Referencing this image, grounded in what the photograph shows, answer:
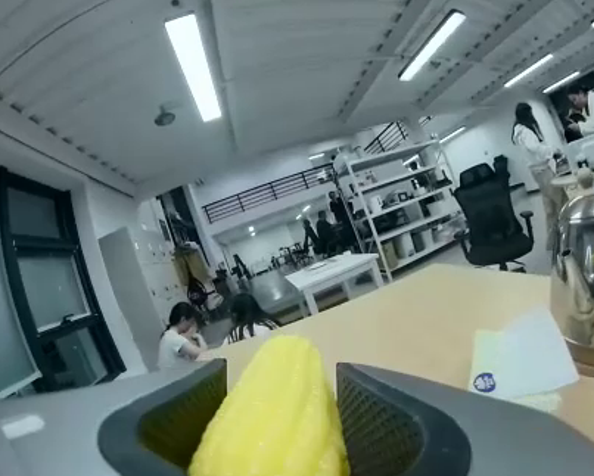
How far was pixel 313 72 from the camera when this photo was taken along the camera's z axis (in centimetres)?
237.9

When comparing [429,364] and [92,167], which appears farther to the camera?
[92,167]

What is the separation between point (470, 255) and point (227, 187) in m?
4.38

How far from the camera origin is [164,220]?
4.03 metres

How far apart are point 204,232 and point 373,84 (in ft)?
13.04

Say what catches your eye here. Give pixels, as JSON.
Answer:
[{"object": "cob", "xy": [267, 460]}]

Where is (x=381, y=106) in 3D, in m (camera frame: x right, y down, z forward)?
(1.586, -2.466, 3.768)

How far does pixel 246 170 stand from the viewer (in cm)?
471.3

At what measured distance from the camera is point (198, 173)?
3.29m

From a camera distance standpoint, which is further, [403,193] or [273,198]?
[273,198]

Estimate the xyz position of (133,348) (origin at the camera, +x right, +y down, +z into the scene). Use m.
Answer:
(-1.720, 1.154, 1.832)

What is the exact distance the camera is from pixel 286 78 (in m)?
2.33

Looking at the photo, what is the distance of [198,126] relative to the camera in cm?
252.5

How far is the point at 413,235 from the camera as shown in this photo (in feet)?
10.89

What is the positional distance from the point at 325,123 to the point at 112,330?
14.046 ft

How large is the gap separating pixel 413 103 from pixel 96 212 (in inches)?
216.93

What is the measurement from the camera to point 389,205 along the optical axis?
3.29 meters

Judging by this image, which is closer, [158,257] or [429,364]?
[429,364]
